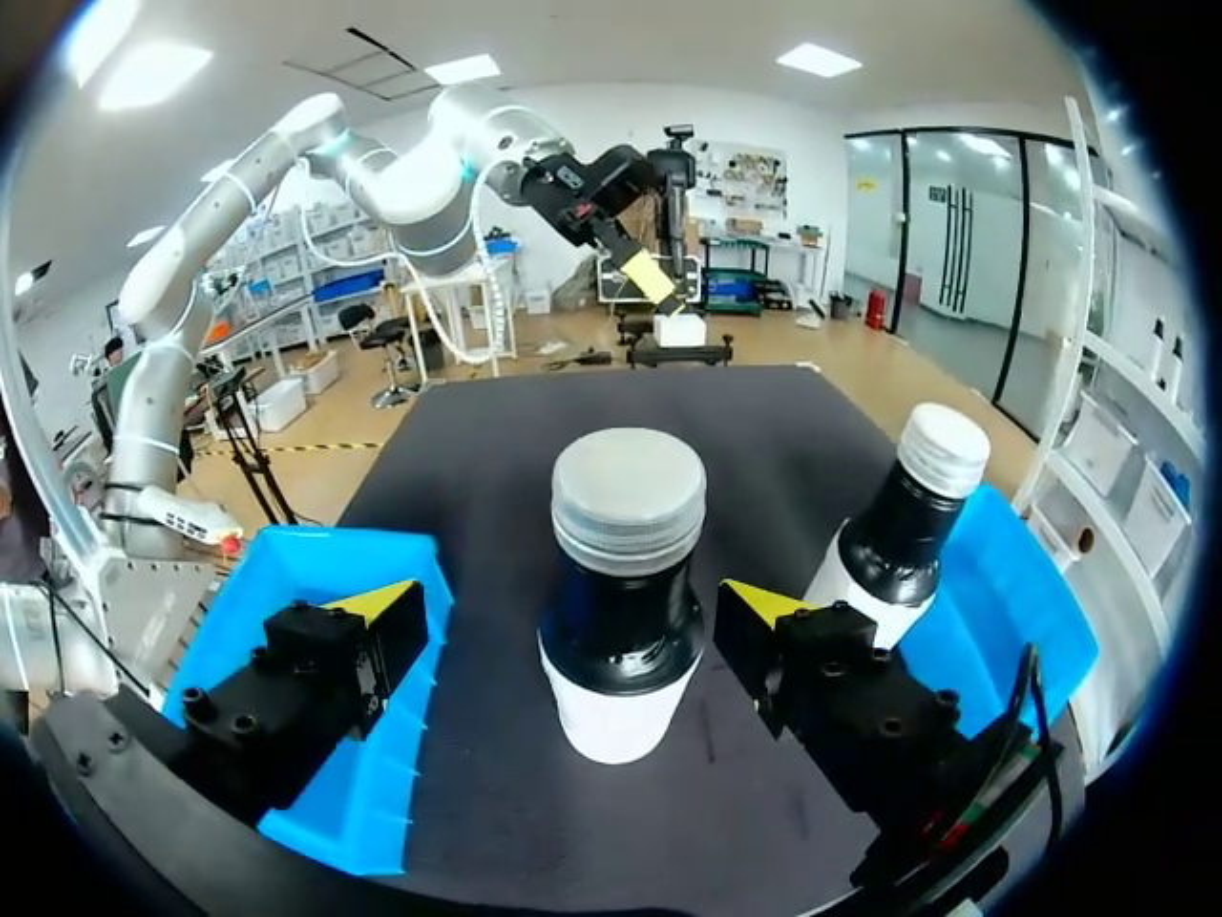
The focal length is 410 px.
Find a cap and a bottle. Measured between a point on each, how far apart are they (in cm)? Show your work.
Cap: at (631, 482), depth ≈ 9.7 cm
Bottle: at (881, 568), depth ≈ 13.1 cm
Gap across the image ≈ 12.0 cm
Depth gap = 13.1 − 9.7 = 3.4 cm
Straight-line distance = √(gap across the image² + depth gap²) = √(12.0² + 3.4²) = 12.5 cm
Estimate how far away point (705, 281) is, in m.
3.619
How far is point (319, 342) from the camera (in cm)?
377.1
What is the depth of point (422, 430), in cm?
51.2
